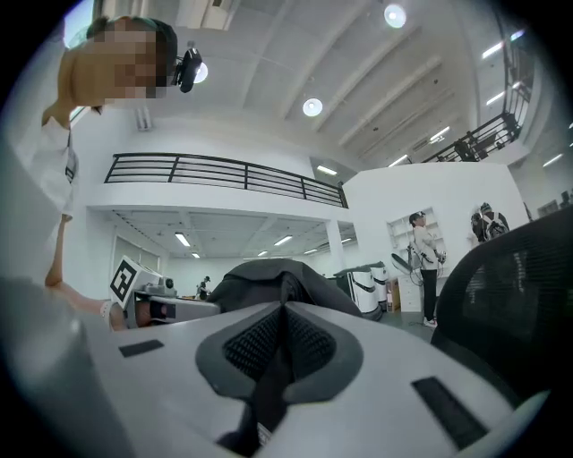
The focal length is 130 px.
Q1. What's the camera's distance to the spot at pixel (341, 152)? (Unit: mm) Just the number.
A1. 4784

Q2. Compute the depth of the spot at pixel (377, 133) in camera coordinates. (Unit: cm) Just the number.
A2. 410.4

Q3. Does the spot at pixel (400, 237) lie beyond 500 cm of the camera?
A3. No

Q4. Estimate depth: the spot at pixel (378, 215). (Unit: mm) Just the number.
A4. 2901

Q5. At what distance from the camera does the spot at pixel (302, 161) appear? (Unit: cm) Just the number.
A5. 376.0

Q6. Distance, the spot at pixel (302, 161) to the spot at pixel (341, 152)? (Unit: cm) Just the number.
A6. 232.2

